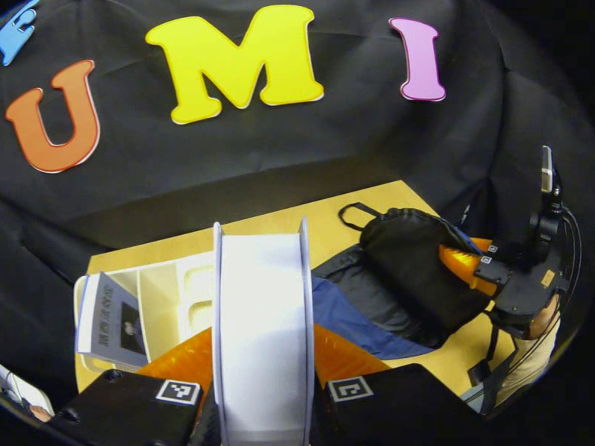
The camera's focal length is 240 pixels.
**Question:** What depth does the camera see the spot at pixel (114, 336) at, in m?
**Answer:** Close to 0.234 metres.

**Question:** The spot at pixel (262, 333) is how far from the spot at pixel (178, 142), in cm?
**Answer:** ~51.3 centimetres

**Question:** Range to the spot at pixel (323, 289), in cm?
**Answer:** Approximately 47.2 centimetres.

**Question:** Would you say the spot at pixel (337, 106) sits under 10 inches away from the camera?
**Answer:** no

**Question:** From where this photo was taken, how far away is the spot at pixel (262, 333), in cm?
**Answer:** Its depth is about 9.6 centimetres.

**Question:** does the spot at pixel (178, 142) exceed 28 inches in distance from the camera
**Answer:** no

